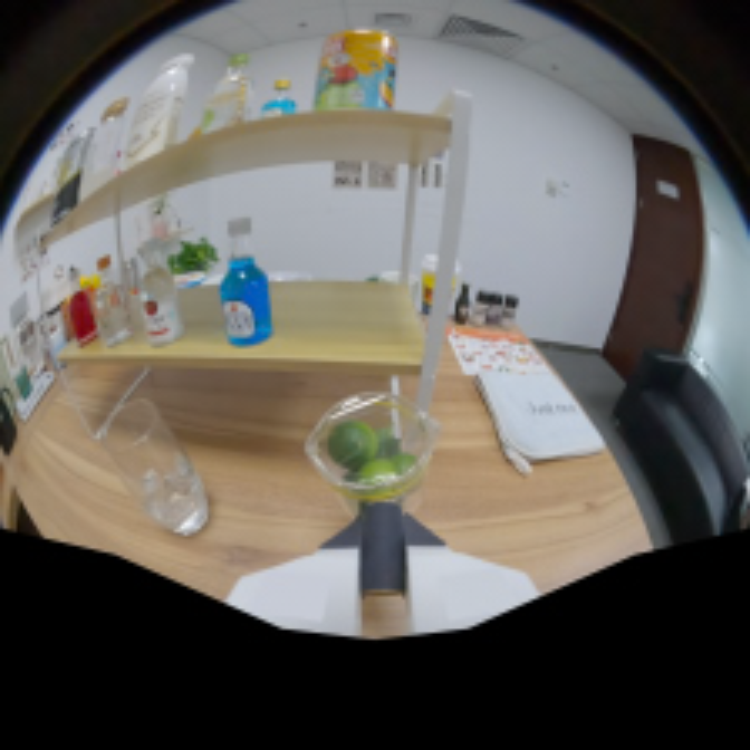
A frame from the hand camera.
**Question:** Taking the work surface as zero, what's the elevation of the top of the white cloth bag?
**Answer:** 0.022 meters.

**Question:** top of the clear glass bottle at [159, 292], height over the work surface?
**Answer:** 0.247 meters.

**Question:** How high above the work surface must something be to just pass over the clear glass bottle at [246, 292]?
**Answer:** 0.252 meters.

